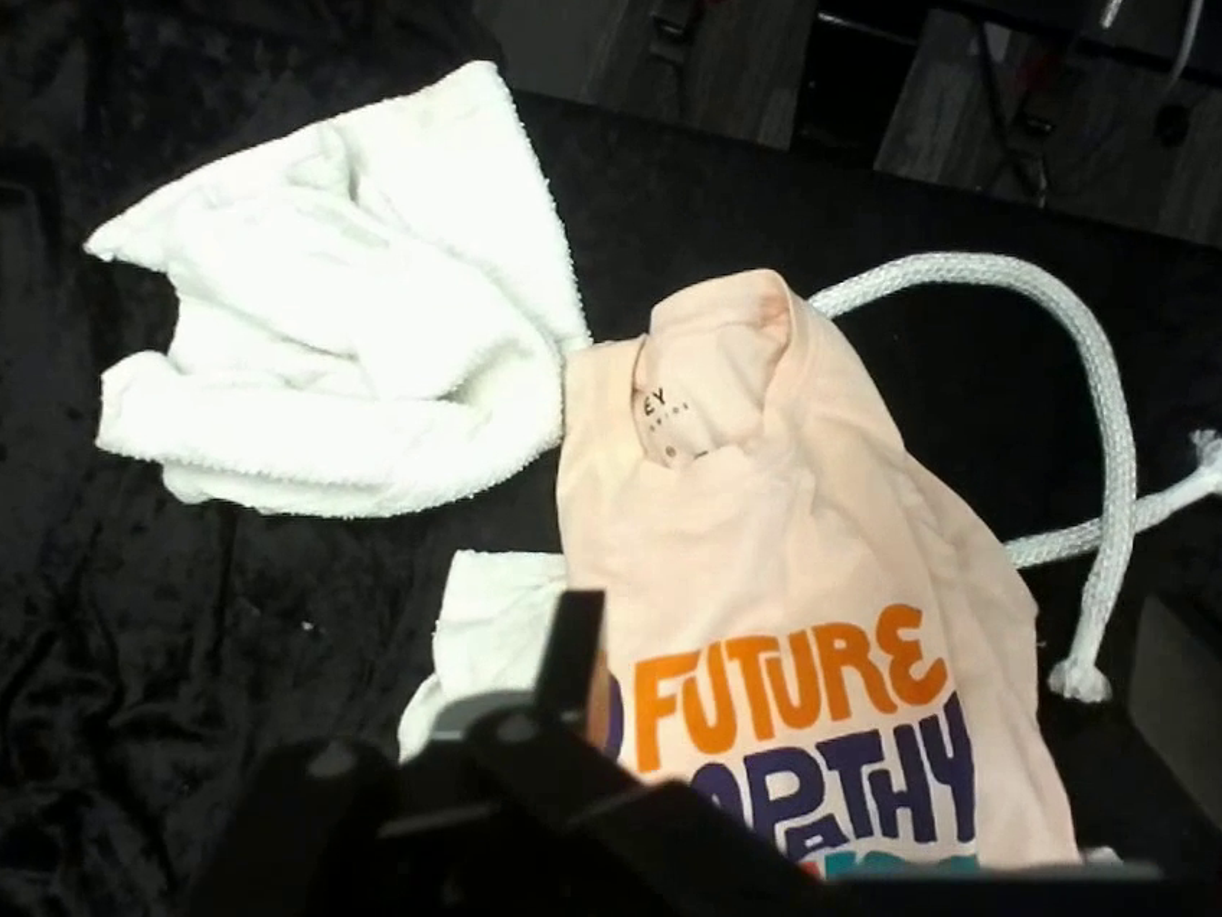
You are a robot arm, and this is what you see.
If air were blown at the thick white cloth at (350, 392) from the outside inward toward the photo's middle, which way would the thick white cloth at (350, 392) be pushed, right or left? Right.
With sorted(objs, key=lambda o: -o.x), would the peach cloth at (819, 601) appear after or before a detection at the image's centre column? Before.
